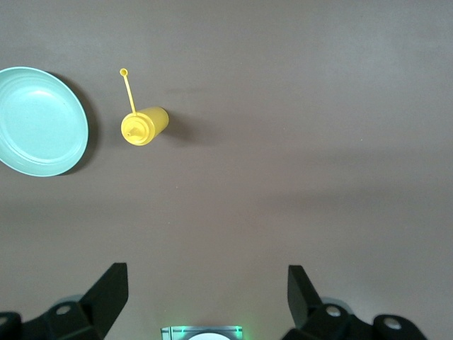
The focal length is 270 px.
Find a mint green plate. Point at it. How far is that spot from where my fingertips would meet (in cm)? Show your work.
Where the fingertips would meet: pixel (210, 271), depth ~ 16.4 cm
Mint green plate: pixel (43, 118), depth ~ 51.3 cm
Forward = object depth - fingertip depth = 51.3 - 16.4 = 34.9 cm
Right of the fingertips ~ -33.9 cm
Down from the fingertips ~ -15.9 cm
Straight-line distance = sqrt(forward**2 + right**2 + down**2) = sqrt(34.9**2 + (-33.9)**2 + (-15.9)**2) = 51.2 cm
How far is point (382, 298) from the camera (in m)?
0.64
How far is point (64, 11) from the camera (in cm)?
46.8
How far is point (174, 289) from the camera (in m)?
0.63
